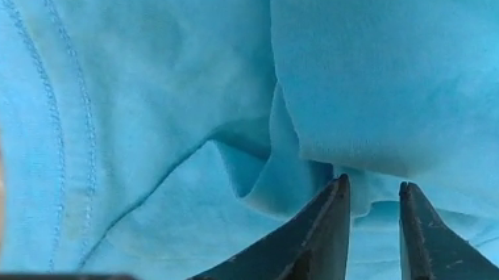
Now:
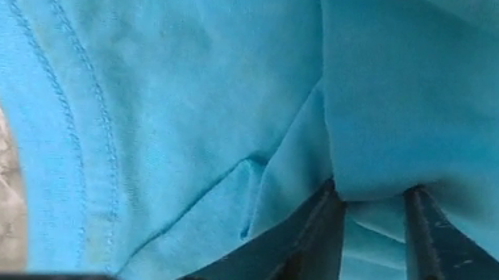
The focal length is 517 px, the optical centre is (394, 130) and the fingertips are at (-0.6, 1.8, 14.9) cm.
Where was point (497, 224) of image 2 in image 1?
[428, 164]
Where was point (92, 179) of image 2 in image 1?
[72, 156]
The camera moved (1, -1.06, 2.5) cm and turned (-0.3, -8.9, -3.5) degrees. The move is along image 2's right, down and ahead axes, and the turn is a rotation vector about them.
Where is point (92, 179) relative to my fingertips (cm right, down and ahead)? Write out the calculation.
In image 1: (72, 156)
Lens distortion: small
Without the rotation = (72, 156) rotated by (0.3, 8.9, 3.5) degrees = (174, 136)
Shift in x = 174 - 92 = 82 px
Pixels from centre = 174 - 394 = -220 px
Depth = (focal length * move right - pixels from centre * move ahead) / shift = (517 * 1 - (-220) * 2.5) / 82 = (517 - (-550)) / 82 = 1067 / 82 = 13.0 cm
Right of the camera = (x - centre x) * depth / focal length = (92 - 394) * 13.0 / 517 = -7.6 cm
Down from the camera = (y - centre y) * depth / focal length = (179 - 130) * 13.0 / 517 = 1.2 cm
From the fingertips = (right, down, depth) - fingertips = (-7.6, 1.2, 13.0) - (-0.6, 1.8, 14.9) = (-7.0, -0.6, -1.9) cm
Is that point where the fingertips would close? no
